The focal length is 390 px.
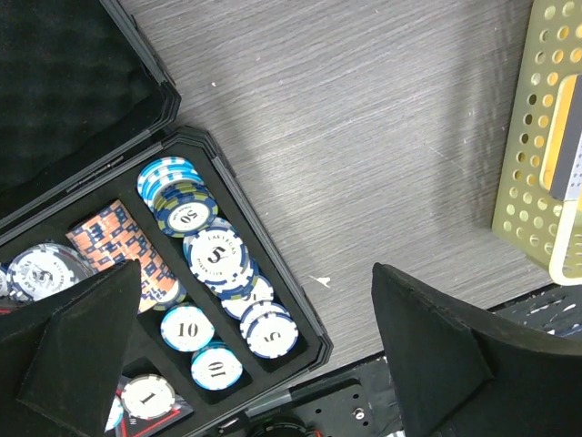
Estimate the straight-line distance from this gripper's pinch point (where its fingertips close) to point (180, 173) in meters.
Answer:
0.118

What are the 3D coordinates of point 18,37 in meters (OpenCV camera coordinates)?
(-0.129, -0.086, 0.176)

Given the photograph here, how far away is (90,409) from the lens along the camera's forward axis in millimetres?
101

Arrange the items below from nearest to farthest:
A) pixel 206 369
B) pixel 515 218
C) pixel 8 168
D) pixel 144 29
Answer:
1. pixel 8 168
2. pixel 144 29
3. pixel 206 369
4. pixel 515 218

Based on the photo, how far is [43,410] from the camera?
7.9cm

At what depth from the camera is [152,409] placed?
11.54 inches

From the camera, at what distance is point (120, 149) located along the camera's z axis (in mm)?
230

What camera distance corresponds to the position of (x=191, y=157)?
0.804ft

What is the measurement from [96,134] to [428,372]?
22.0 centimetres

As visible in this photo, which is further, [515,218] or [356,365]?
[356,365]

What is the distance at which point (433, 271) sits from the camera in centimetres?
37.6

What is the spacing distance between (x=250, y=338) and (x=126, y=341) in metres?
0.179

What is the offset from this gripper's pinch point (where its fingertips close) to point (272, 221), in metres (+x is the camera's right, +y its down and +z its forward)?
(-0.002, -0.016, 0.177)

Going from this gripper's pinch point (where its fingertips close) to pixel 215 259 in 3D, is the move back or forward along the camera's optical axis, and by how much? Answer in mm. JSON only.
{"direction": "forward", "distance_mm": 117}

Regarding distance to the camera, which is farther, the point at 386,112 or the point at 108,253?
the point at 386,112

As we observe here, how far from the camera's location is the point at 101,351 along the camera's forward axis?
0.355 feet

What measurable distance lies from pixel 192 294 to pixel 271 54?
0.593 ft

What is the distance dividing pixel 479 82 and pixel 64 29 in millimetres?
296

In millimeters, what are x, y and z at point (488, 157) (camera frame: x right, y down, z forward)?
(168, -52, 347)

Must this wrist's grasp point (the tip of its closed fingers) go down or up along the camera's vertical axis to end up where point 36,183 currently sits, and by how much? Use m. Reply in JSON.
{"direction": "up", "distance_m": 0.040}

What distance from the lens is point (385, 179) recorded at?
0.334m

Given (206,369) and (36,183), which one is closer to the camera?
(36,183)

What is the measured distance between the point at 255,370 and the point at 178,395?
0.064m

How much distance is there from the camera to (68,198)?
0.234 metres

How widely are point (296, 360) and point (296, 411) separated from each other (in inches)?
4.38

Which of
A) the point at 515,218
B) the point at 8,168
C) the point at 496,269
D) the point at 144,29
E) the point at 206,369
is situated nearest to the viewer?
the point at 8,168

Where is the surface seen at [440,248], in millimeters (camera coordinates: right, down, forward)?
(136, 28, 369)
